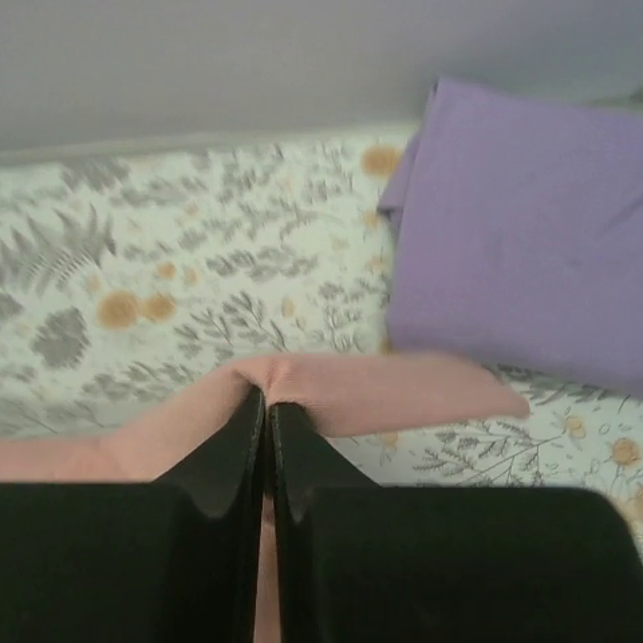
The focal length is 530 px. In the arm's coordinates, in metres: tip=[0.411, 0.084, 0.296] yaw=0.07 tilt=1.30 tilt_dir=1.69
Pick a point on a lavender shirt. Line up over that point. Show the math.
Lavender shirt: pixel (553, 255)
Going straight down, the gripper lands at: (333, 502)
Offset right in the image ≈ 0.182 m
Offset up in the image ≈ 0.178 m
Image right, in the arm's axes = (cos(yaw), sin(yaw)) = (cos(0.07), sin(0.07)) = (0.998, 0.070)
Image up, in the arm's axes = (-sin(yaw), cos(yaw)) = (-0.070, 0.998)
Move = offset right × image right + offset up × image up = 0.182 × (0.998, 0.070) + 0.178 × (-0.070, 0.998) = (0.169, 0.190) m
Goal = tip + move = (0.411, 0.084) + (0.169, 0.190) = (0.580, 0.274) m
Distance to move = √(0.169² + 0.190²) = 0.254 m
Lined up before the move (within 0.02 m)? 0.254 ≥ 0.02, so no
